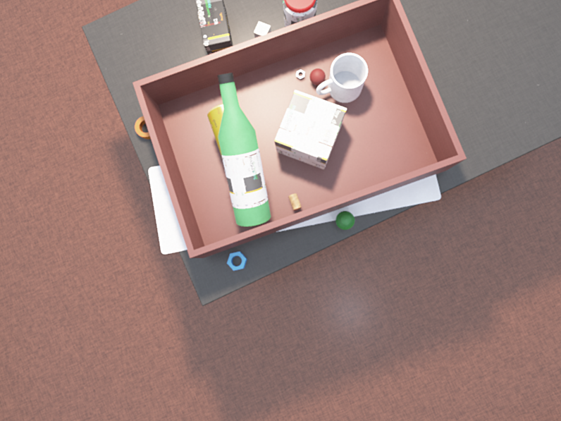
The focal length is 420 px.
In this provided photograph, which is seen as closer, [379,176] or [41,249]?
[379,176]

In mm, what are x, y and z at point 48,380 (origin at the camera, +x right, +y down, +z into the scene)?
(-891, 651, 1626)

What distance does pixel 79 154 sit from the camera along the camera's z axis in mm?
1722

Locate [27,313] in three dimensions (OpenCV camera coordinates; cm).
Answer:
(-99.1, 40.3, 165.9)

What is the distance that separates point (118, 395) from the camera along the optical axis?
1608mm

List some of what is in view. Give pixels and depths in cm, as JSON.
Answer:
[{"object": "nut", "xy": [232, 257], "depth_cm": 96.3}, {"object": "block", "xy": [261, 29], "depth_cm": 101.1}, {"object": "box", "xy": [309, 129], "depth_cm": 91.1}, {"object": "mug", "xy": [346, 76], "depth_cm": 101.2}]

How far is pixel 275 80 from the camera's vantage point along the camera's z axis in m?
1.024

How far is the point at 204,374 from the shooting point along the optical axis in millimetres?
1602

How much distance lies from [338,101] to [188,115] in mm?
362

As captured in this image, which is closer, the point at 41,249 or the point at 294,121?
the point at 294,121

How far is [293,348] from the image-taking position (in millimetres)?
1597

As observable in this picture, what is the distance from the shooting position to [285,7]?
91.4 centimetres

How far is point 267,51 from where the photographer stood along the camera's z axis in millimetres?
961

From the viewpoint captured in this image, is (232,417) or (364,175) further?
(232,417)

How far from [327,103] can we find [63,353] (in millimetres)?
1417

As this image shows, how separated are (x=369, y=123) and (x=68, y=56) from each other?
4.628 feet

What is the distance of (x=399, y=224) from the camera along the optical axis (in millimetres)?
1630

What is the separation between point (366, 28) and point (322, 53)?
12.0cm
